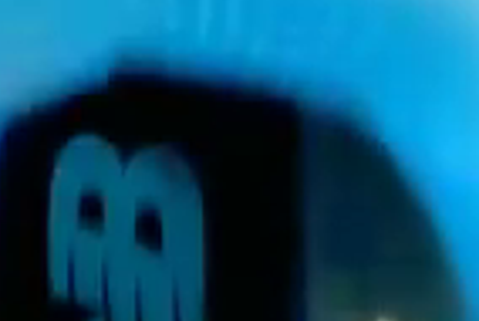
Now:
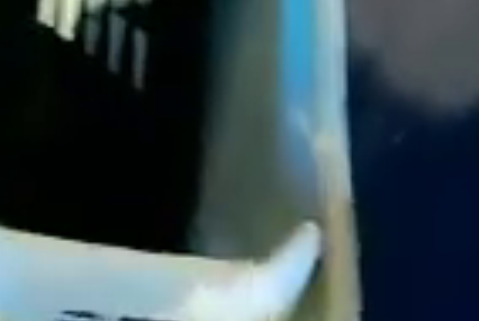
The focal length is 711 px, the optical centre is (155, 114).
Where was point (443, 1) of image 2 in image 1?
out of view
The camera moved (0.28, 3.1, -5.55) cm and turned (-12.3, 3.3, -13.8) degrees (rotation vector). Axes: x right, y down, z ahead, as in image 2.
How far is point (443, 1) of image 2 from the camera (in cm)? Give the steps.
Same point in image 1: out of view, so can't triangulate
Depth ≈ 20.6 cm
